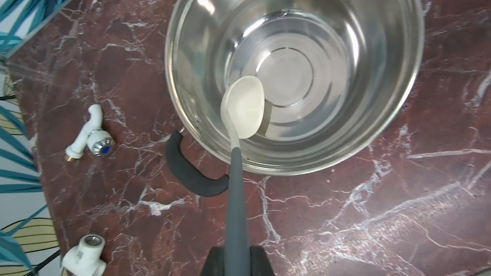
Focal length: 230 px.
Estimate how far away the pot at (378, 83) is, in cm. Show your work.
Real size: about 25.8 cm
Opposite edges: (165, 50), (422, 50)
Apparent size = 422 - 165 = 257 px
Depth = focal length * real size / apparent size = 230 * 25.8 / 257 = 23.1 cm
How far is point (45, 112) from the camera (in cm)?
47.4
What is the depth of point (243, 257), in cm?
8.0
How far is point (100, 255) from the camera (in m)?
0.405
